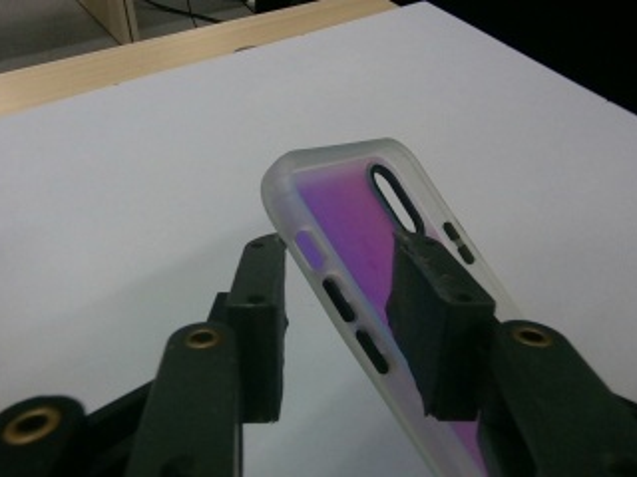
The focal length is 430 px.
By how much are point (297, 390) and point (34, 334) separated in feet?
0.453

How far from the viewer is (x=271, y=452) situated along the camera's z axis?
0.199 m

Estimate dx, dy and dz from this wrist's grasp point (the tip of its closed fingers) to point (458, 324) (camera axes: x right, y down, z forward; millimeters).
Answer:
(18, 7, -39)

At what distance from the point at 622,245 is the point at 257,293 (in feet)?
1.061

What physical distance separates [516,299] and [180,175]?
0.238 meters

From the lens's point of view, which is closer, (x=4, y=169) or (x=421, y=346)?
(x=421, y=346)

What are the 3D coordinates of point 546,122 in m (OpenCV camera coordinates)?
(0.205, -0.105, 0.394)

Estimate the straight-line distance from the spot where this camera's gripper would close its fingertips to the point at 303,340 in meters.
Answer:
0.132

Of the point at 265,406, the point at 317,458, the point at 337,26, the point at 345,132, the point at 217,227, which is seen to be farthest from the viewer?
the point at 337,26

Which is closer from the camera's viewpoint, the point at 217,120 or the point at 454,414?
the point at 454,414

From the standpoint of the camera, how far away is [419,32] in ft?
1.560

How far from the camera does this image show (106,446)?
6.4 centimetres

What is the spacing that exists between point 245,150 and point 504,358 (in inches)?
11.32

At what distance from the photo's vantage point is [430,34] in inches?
18.75

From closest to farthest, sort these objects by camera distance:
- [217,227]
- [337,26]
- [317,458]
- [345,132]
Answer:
[317,458], [217,227], [345,132], [337,26]

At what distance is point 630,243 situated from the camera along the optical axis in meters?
0.313

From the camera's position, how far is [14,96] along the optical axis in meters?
0.364

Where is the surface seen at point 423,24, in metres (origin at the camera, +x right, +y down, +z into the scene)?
(0.117, -0.242, 0.490)

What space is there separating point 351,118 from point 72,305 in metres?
0.254

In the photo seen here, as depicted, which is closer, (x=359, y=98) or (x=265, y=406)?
(x=265, y=406)

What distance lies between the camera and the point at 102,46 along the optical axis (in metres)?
1.535

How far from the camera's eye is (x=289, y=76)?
0.396 m

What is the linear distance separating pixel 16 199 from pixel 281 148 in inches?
7.20

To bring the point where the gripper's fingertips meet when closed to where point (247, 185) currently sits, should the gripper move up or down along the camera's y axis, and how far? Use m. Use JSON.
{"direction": "up", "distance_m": 0.045}

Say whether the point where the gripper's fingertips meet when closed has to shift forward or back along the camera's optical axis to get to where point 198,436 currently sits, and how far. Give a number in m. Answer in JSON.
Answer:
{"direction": "back", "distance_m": 0.062}

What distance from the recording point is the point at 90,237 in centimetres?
25.9

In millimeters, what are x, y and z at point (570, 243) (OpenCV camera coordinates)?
(176, 4, 307)
